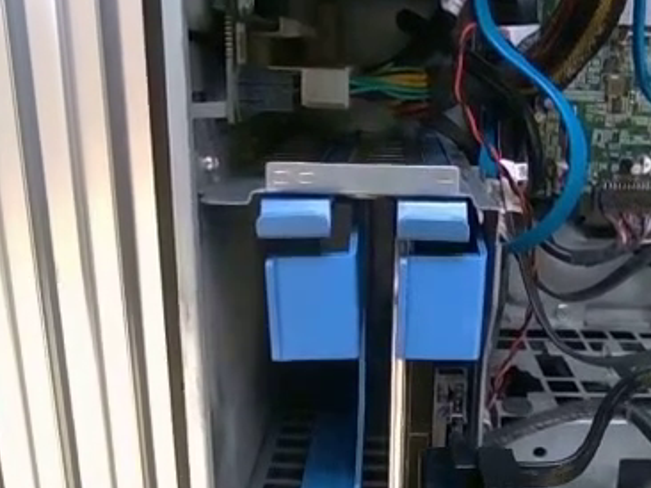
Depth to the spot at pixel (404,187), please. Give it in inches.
6.3 inches
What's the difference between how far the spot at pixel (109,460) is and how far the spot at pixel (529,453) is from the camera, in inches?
5.4 inches
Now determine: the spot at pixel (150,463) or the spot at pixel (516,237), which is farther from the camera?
the spot at pixel (150,463)
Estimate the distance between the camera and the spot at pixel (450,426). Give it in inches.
7.1 inches
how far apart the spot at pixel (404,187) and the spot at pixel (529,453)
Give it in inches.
4.9 inches
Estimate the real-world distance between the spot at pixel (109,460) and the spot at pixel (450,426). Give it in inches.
9.7 inches
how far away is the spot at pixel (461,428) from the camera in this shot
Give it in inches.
7.1 inches
